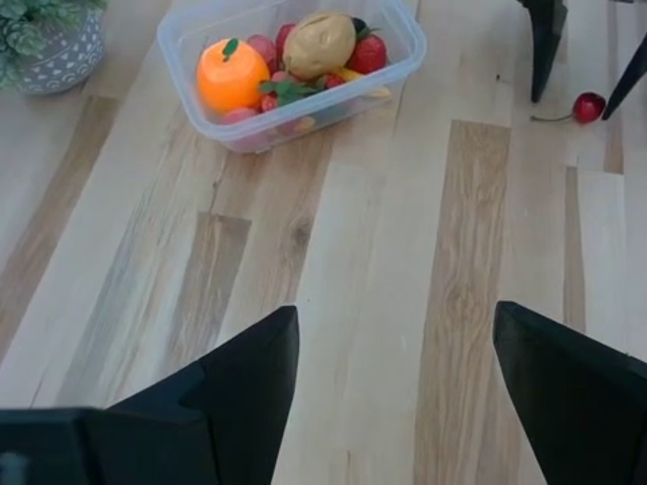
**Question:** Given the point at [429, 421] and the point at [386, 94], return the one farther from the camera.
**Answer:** The point at [386, 94]

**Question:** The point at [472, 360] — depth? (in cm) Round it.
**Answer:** About 27 cm

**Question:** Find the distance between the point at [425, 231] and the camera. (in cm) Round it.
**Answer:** About 31 cm

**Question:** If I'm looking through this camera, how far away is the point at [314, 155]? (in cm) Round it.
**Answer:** About 34 cm

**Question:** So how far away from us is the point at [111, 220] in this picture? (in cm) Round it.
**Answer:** About 33 cm

